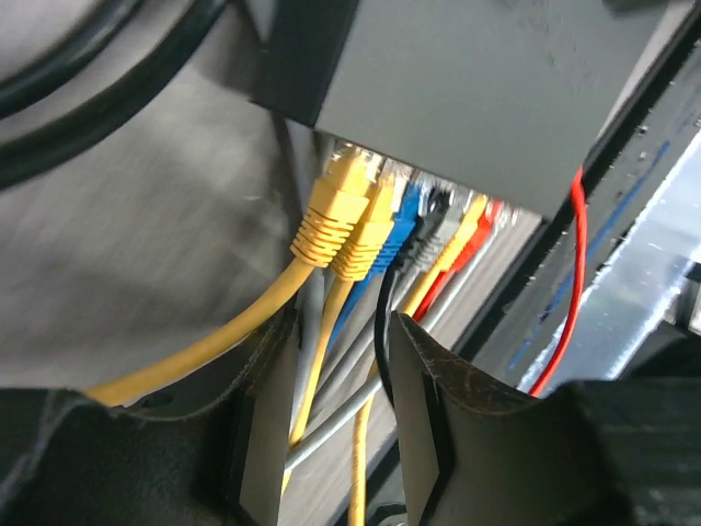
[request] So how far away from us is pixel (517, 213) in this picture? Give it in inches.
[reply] roughly 9.1 in
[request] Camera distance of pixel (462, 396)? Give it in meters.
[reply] roughly 0.075 m
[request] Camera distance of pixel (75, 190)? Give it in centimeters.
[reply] roughly 9.4 cm
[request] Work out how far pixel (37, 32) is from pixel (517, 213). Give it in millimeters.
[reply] roughly 213 mm
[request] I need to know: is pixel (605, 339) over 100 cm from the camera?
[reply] no
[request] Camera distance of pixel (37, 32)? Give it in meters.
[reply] roughly 0.078 m
